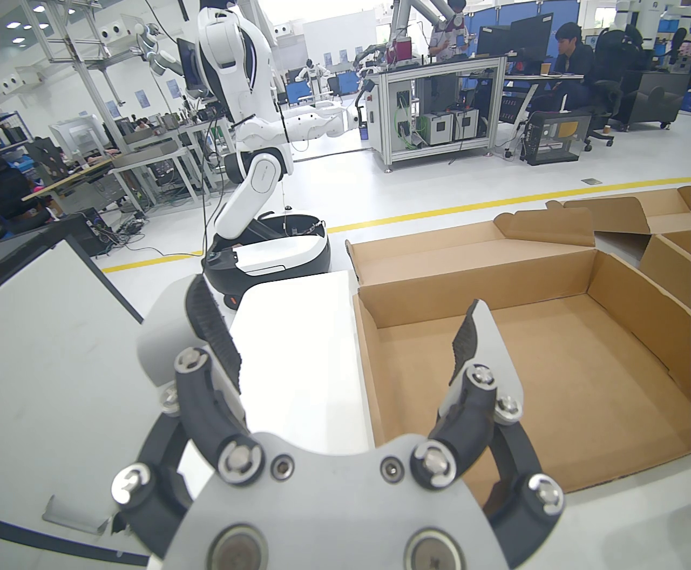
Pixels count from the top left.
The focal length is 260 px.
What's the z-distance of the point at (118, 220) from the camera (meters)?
3.196
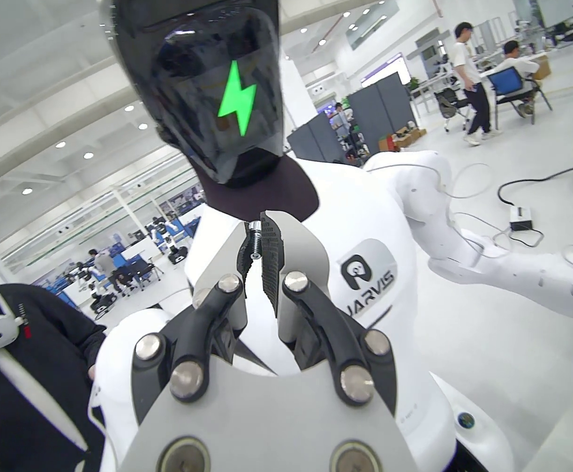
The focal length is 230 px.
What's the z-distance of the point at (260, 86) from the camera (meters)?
0.213
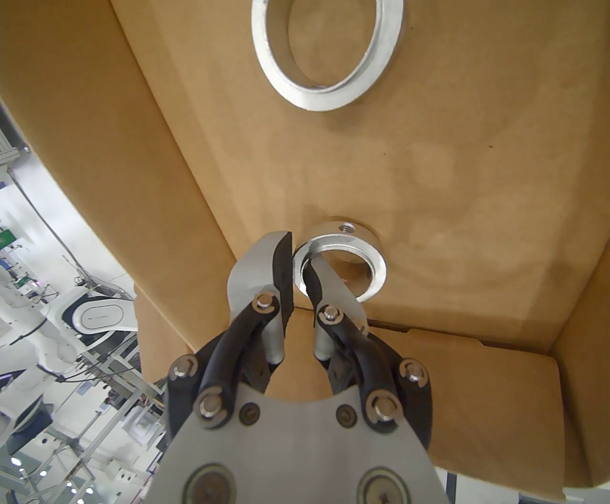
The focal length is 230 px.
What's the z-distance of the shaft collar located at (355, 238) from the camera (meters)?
0.108
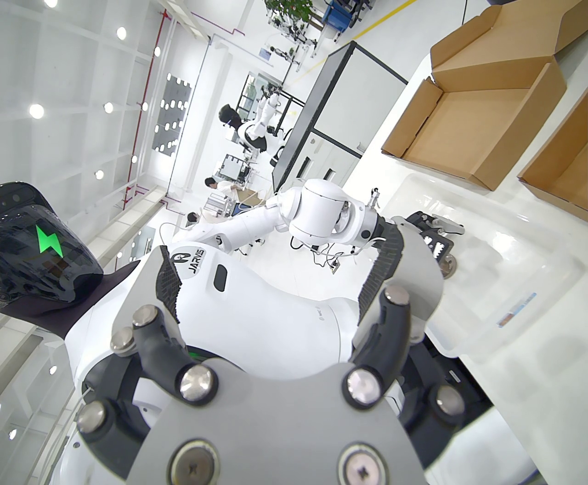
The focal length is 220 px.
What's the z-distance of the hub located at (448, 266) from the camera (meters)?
0.395
